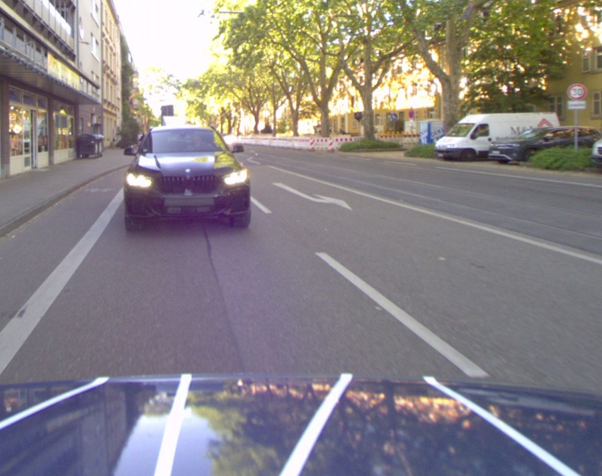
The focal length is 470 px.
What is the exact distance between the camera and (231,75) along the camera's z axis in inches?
2626

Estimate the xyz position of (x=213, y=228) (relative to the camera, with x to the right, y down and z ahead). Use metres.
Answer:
(-1.53, -0.15, 8.05)

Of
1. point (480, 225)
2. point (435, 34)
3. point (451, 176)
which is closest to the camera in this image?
point (480, 225)

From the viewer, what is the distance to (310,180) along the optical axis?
16.1 metres

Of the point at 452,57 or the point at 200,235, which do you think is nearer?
the point at 200,235

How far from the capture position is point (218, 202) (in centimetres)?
669

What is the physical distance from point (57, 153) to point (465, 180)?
659 inches

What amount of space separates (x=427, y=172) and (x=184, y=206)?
548 inches

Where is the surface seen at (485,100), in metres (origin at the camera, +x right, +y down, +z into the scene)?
(12.33, -9.81, 35.85)

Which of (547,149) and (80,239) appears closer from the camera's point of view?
(80,239)

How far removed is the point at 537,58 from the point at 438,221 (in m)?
30.4

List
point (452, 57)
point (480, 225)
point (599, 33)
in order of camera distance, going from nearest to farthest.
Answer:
point (480, 225)
point (452, 57)
point (599, 33)

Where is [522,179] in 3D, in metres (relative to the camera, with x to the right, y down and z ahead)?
(6.63, -2.02, 16.96)

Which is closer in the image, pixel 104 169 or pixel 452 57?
pixel 104 169

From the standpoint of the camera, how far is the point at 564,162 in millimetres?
20096

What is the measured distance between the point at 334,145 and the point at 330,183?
102ft

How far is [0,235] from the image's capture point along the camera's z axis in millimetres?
6671

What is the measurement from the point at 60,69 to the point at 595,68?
34134 millimetres

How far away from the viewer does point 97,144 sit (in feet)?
81.7

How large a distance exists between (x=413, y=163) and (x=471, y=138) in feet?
10.8

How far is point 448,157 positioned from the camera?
25524 millimetres

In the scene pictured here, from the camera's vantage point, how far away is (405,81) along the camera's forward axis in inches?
2198

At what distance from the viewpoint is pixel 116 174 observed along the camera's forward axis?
718 inches
